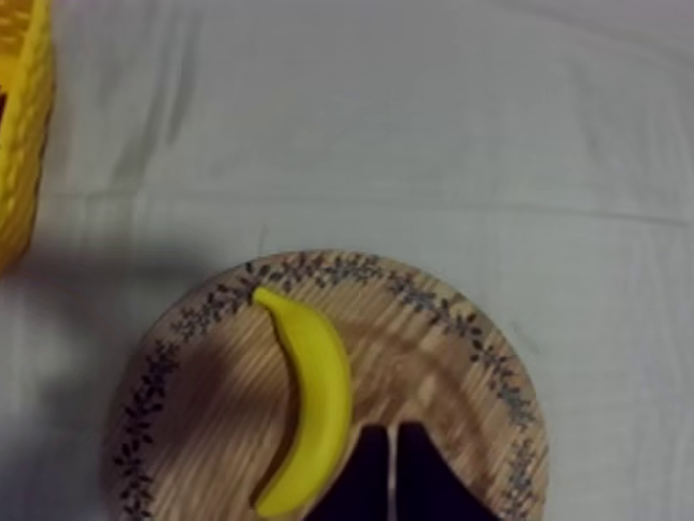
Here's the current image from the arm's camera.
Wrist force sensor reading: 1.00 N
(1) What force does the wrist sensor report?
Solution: The wrist sensor reports a force of 1.00 N.
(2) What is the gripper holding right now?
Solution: Nothing that can be seen
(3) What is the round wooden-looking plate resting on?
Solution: The plate is resting on a pale cloth.
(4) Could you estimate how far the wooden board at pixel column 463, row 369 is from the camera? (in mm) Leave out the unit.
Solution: 417
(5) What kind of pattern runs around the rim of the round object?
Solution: Dark leaves and vines
